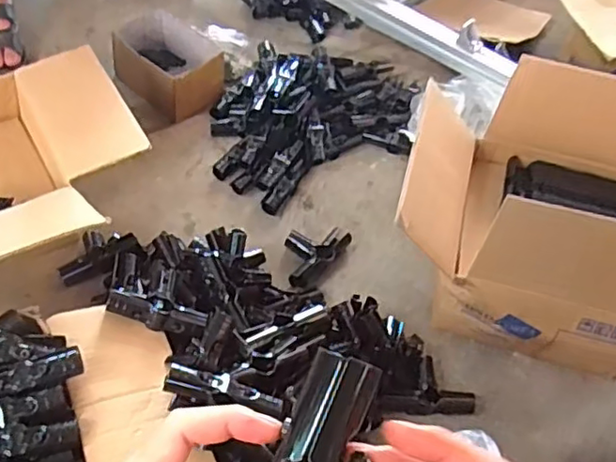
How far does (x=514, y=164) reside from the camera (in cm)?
112.8

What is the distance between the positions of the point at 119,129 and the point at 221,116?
0.997ft

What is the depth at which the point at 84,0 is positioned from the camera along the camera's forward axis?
1.407 meters

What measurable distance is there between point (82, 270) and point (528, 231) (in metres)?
0.634

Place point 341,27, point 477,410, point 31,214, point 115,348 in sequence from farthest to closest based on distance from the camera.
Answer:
point 341,27 > point 477,410 > point 31,214 > point 115,348

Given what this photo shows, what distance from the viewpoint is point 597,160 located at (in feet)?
3.656

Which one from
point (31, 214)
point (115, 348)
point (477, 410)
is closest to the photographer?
point (115, 348)

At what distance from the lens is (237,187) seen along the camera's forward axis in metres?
1.096

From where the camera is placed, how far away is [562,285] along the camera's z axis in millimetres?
894

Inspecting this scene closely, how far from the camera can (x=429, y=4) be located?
5.163ft

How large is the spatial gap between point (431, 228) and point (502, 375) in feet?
0.862

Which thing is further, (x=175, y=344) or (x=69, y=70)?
(x=69, y=70)

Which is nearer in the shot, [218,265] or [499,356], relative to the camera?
[218,265]

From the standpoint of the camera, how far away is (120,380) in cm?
67.1

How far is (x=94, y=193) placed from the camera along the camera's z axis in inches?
40.49

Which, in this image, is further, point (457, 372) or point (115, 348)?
point (457, 372)

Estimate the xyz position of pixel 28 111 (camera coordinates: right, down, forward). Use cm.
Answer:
(-47.1, -20.0, 99.2)

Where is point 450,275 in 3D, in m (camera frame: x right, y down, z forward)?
(0.196, 0.068, 0.915)

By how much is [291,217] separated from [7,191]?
490mm

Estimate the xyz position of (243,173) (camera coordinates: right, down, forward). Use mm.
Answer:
(-122, -101, 1107)

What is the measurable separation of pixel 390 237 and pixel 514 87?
0.300 meters

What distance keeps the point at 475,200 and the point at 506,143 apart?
12.4 cm

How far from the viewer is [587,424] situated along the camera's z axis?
0.943 meters
